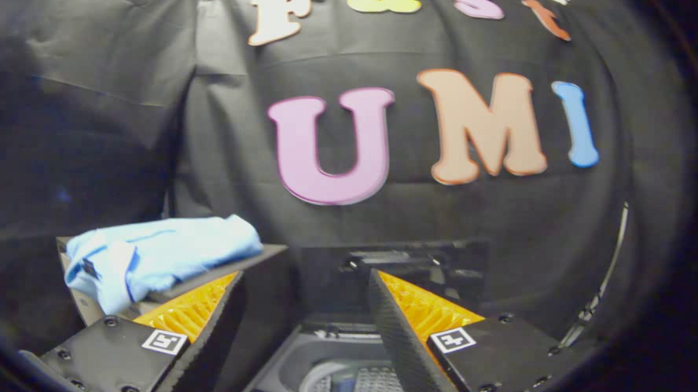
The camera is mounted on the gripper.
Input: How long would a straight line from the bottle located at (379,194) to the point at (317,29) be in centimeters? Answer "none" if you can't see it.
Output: none
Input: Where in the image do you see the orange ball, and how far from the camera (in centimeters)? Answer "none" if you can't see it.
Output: none
Input: Locate a folded light-blue garment and estimate the distance from the camera (centimeters). Answer "none" if you can't see it.
Output: (159,257), 21.7 centimetres
